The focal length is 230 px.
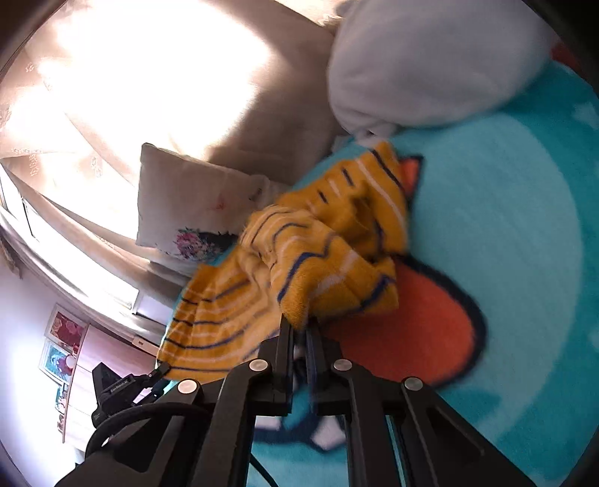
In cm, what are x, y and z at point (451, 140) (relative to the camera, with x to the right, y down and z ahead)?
(15.2, -11.5, 16.5)

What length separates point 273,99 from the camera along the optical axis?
340mm

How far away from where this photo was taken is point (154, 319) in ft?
4.415

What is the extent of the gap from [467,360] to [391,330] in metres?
0.061

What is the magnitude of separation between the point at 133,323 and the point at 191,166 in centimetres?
140.3

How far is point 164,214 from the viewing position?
41.2 cm

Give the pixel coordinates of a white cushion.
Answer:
[430,63]

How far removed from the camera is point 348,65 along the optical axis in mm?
192

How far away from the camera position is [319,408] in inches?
2.64

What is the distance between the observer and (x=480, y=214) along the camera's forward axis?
0.122 meters

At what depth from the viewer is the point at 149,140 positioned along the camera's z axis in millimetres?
390

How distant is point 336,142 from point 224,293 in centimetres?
35.8

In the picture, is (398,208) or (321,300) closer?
(321,300)

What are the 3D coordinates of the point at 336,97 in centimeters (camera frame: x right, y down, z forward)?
(5.6, -22.2, 25.9)

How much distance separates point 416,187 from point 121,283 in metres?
1.607

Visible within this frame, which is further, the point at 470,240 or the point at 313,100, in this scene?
the point at 313,100

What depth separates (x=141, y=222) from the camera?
0.444 m

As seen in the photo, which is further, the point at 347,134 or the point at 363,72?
the point at 347,134
